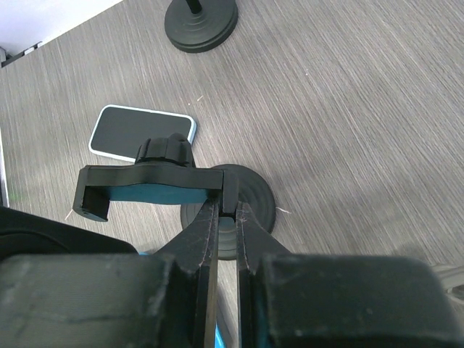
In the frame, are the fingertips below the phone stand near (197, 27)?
yes
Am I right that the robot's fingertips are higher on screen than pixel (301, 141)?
no
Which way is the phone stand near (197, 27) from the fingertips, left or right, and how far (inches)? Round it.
left: 2 inches
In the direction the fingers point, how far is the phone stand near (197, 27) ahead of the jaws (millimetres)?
333 millimetres
